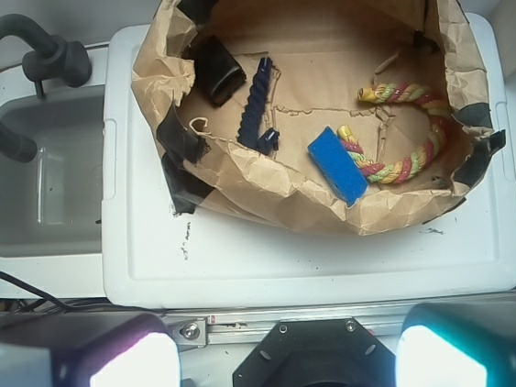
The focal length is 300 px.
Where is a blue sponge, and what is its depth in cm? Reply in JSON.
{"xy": [336, 166], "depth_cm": 27.6}
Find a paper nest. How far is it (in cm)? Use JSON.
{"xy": [275, 188], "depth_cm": 18.4}
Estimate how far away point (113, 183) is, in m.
0.30
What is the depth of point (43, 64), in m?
0.29
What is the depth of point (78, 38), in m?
0.33
